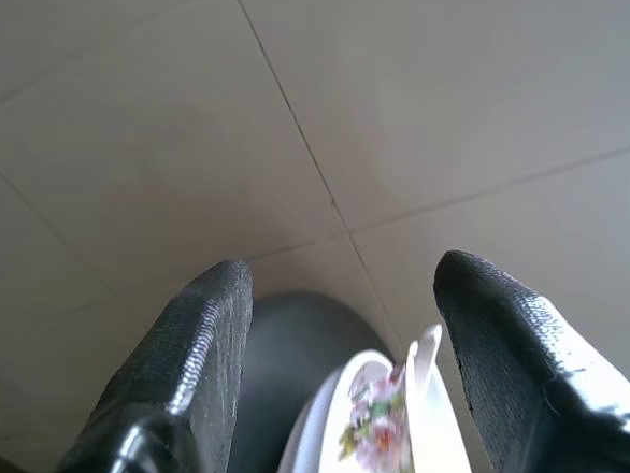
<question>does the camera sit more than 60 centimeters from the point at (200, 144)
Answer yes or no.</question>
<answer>No.</answer>
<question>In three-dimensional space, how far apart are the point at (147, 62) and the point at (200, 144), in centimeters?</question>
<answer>6.9 centimeters.</answer>
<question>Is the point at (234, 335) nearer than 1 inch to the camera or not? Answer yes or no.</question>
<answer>No.</answer>
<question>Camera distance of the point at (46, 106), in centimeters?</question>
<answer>32.5 centimeters.</answer>
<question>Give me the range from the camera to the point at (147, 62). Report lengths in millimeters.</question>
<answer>299 millimeters.</answer>
